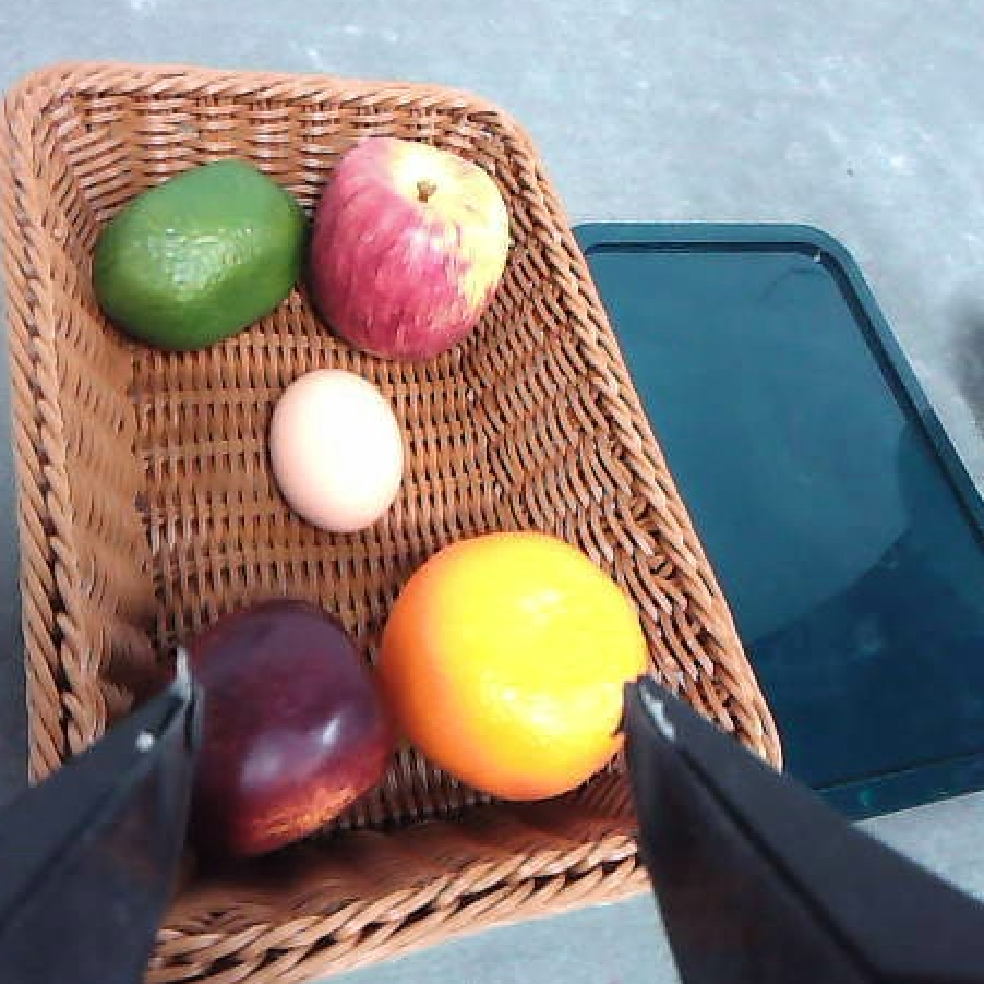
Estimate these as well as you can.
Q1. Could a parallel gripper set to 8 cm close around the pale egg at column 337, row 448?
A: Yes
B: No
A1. A

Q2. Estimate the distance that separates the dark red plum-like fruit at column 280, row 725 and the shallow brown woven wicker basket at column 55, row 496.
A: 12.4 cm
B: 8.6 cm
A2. B

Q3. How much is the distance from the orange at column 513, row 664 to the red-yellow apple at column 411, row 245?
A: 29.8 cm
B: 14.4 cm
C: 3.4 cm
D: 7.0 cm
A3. B

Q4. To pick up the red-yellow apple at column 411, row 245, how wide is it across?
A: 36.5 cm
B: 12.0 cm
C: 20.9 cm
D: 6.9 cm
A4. D

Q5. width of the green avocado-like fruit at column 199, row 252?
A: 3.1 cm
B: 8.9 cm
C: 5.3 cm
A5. C

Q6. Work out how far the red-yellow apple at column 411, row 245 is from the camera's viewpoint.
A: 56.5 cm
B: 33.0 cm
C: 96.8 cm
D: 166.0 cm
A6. B

